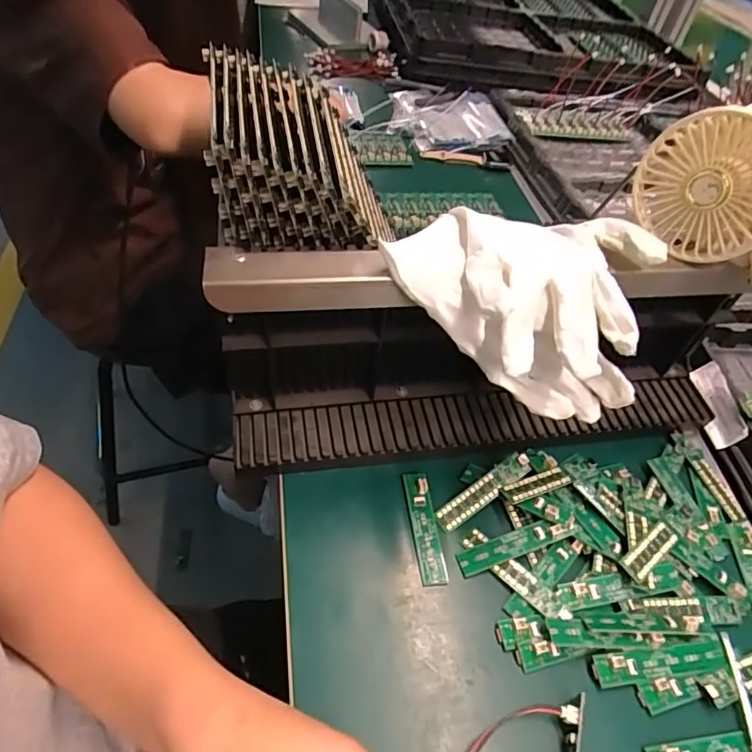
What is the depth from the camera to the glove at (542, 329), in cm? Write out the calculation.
Edge pixels: (380, 249), (667, 249)
Real size across the view ≈ 18.5 cm
Size in the image = 667 - 380 = 287 px
Focal length ≈ 530 px
Distance = focal length × real size / size in the image = 530 × 18.5 / 287 = 34.2 cm
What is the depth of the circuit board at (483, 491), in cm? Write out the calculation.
Edge pixels: (439, 525), (527, 456)
Real size across the view ≈ 8.4 cm
Size in the image = √((527 - 439)² + (525 - 456)²) = 112 px
Distance = focal length × real size / size in the image = 530 × 8.4 / 112 = 39.8 cm
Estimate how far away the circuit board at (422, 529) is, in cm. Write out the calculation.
Edge pixels: (412, 473), (436, 586)
Real size across the view ≈ 8.3 cm
Size in the image = √((436 - 412)² + (586 - 473)²) = 116 px
Distance = focal length × real size / size in the image = 530 × 8.3 / 116 = 37.9 cm
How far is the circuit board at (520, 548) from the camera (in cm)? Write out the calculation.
Edge pixels: (459, 566), (574, 520)
Real size across the view ≈ 8.7 cm
Size in the image = √((574 - 459)² + (566 - 520)²) = 124 px
Distance = focal length × real size / size in the image = 530 × 8.7 / 124 = 37.2 cm
